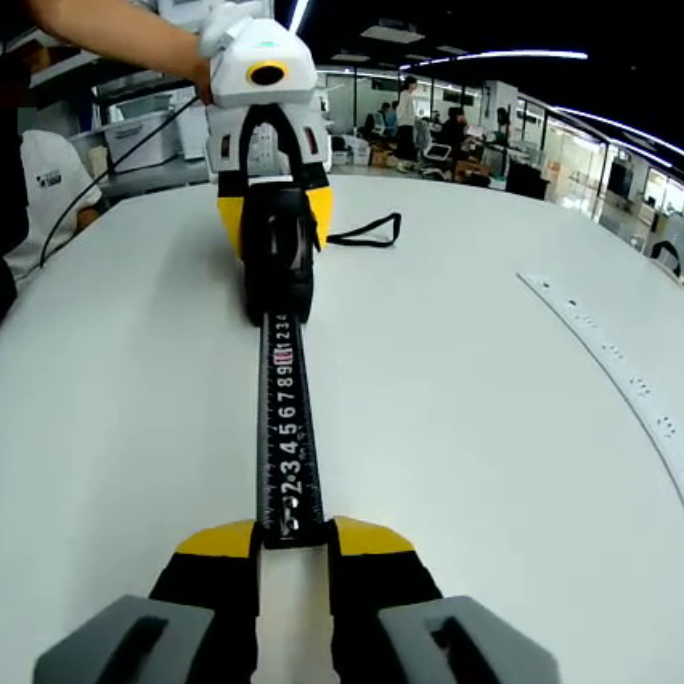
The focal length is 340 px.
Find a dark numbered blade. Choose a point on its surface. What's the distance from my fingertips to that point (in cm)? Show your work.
Where the fingertips would meet: pixel (308, 514), depth ≈ 12.5 cm
Dark numbered blade: pixel (289, 513), depth ≈ 11.8 cm
Ahead = object depth − fingertip depth = 11.8 − 12.5 = -0.7 cm
Right of the fingertips ≈ -0.7 cm
Down from the fingertips ≈ -0.4 cm
Straight-line distance = √(ahead² + right² + down²) = √((-0.7)² + (-0.7)² + (-0.4)²) = 1.1 cm
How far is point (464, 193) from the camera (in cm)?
56.3
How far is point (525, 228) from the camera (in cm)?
41.8
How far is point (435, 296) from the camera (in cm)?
25.3
